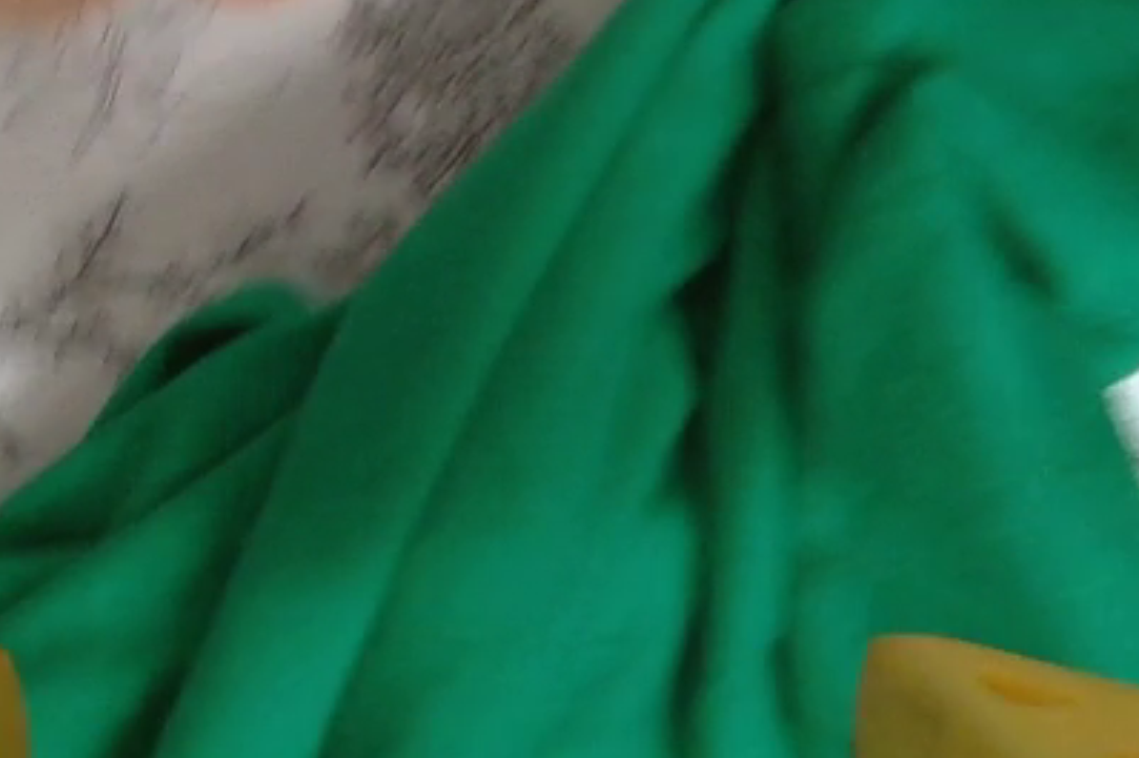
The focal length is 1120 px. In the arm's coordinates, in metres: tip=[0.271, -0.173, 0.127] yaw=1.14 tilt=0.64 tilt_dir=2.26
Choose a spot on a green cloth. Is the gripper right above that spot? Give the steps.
Green cloth: pixel (445, 604)
Spot straight below the gripper: (311, 596)
Gap right in the picture ≈ 0.018 m
Gap up in the picture ≈ -0.001 m
Picture right, in the arm's axes = (cos(yaw), sin(yaw)) = (cos(1.14), sin(1.14)) = (0.418, 0.909)
Picture up, in the arm's axes = (-sin(yaw), cos(yaw)) = (-0.909, 0.418)
Move = gap right · picture right + gap up · picture up = 0.018 · (0.418, 0.909) + (-0.001) · (-0.909, 0.418) = (0.008, 0.016) m
Target = tip + move = (0.271, -0.173) + (0.008, 0.016) = (0.279, -0.157) m
Length of the move = √(0.008² + 0.016²) = 0.018 m
Lined up (within 0.02 m)? 0.018 < 0.02, so yes
